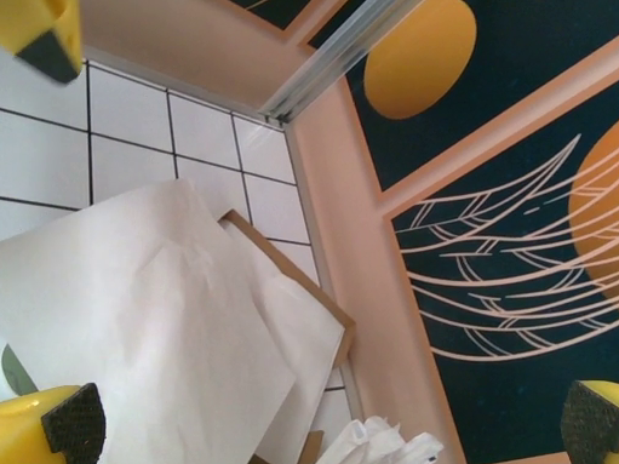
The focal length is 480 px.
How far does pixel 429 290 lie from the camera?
1.894ft

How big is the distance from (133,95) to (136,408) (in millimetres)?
436

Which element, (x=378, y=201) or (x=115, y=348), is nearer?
(x=115, y=348)

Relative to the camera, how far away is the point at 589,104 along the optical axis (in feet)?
1.54

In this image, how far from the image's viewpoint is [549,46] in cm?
50.7

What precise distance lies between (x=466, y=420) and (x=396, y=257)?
211 mm

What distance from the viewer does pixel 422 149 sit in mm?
615

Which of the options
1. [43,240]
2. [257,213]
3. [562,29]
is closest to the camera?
[43,240]

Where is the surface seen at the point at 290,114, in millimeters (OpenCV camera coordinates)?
(-33, -199, 816)

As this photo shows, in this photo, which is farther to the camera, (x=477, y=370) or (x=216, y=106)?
(x=216, y=106)

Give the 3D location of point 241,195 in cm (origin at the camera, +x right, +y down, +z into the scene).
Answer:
(-8.9, -4.8, 63.5)

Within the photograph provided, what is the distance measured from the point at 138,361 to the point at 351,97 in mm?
549

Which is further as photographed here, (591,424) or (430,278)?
(430,278)

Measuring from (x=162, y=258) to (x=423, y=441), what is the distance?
0.717 feet

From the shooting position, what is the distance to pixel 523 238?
1.640 feet

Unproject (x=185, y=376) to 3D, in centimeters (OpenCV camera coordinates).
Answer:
(-7.7, 9.0, 30.0)

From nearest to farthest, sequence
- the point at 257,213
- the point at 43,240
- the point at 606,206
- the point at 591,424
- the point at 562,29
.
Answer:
the point at 591,424
the point at 43,240
the point at 606,206
the point at 562,29
the point at 257,213

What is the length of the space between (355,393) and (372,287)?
138mm

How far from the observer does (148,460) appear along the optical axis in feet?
0.85

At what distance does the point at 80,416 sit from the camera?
87mm

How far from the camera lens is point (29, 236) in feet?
0.87

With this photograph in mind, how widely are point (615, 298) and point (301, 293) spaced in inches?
12.58

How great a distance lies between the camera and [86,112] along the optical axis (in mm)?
534
